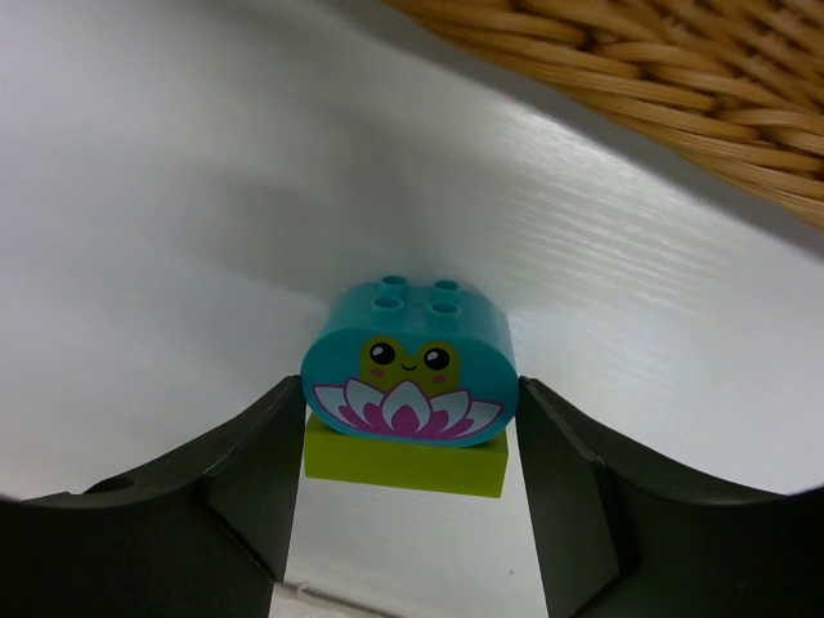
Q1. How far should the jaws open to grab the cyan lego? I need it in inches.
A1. 2.2 in

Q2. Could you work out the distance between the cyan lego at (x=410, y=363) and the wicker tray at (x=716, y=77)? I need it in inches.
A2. 3.7 in

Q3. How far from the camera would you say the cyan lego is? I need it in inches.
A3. 5.5 in

